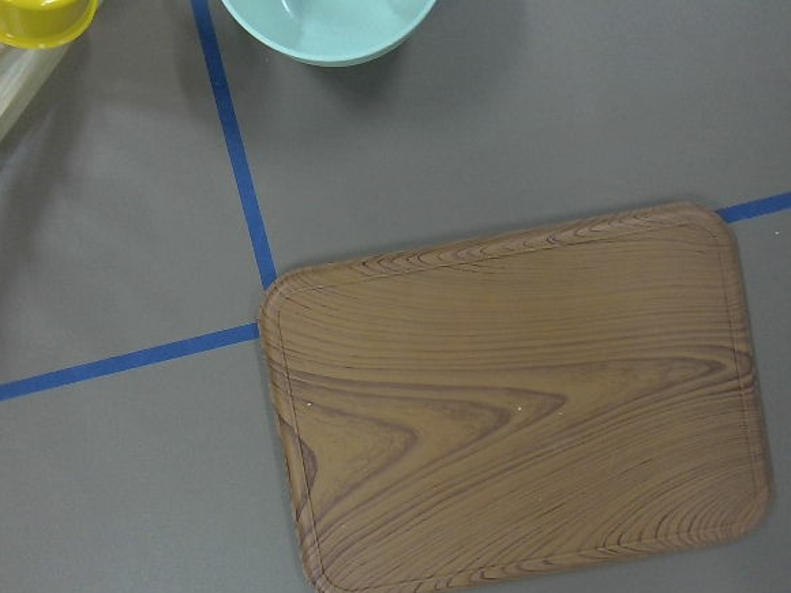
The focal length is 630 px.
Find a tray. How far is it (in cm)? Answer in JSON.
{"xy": [516, 404], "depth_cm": 39.0}
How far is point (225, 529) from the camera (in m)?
0.40
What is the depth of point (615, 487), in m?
0.39
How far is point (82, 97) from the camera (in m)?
0.40
